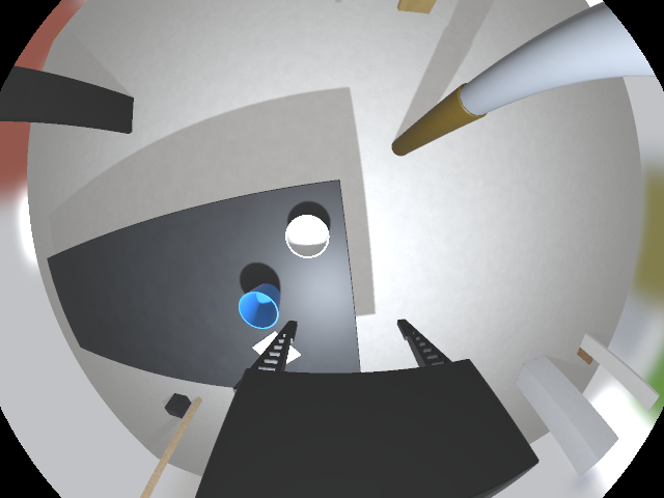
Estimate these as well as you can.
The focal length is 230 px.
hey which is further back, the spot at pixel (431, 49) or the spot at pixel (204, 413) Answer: the spot at pixel (204, 413)
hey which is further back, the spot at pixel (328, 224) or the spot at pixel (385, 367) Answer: the spot at pixel (385, 367)
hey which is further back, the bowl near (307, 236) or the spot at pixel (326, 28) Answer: the spot at pixel (326, 28)
